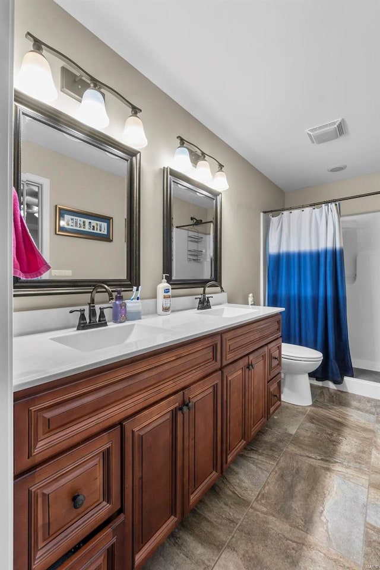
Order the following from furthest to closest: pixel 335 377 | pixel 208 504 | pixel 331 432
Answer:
pixel 335 377, pixel 331 432, pixel 208 504

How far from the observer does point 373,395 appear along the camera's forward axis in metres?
2.45

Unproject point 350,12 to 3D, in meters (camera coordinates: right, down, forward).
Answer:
(0.76, -1.29, 1.24)

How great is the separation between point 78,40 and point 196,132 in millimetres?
959

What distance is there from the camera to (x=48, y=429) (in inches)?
25.4

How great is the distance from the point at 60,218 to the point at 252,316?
1151 mm

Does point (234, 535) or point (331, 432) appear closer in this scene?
point (234, 535)

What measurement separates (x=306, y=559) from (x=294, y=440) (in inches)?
31.1

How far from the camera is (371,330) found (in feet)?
9.71

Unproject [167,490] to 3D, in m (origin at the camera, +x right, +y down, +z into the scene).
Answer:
(-0.08, 0.78, 1.00)

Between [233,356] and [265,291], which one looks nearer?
[233,356]

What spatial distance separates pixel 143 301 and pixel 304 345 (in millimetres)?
1994

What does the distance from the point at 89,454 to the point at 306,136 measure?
2664mm

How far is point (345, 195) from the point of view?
3.18 m

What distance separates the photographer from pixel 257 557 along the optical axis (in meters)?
1.05

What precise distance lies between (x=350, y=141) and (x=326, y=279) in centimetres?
126

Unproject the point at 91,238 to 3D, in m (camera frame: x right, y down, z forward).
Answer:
(-0.50, -0.24, 1.34)

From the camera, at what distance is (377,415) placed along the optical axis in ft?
6.95

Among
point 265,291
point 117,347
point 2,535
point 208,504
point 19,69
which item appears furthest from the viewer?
point 265,291

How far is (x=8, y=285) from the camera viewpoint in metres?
0.50

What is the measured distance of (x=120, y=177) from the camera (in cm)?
147

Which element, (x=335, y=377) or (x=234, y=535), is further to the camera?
(x=335, y=377)

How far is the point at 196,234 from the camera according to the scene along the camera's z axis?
2025mm
